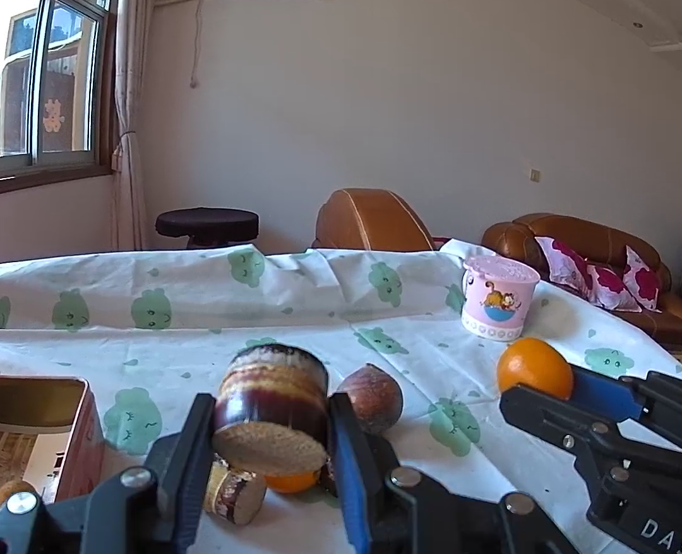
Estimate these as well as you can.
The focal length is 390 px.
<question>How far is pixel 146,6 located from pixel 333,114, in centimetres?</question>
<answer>~143.5 cm</answer>
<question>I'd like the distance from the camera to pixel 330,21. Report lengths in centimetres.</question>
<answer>Depth: 218.9 cm.</answer>
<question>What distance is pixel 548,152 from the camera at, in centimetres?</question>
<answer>Its depth is about 258.7 cm.</answer>
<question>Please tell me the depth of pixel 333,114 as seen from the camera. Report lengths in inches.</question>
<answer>93.5 in.</answer>
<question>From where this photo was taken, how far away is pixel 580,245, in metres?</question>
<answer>The camera is 2.466 m from pixel 580,245.</answer>
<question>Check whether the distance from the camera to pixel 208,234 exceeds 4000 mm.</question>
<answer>No.</answer>
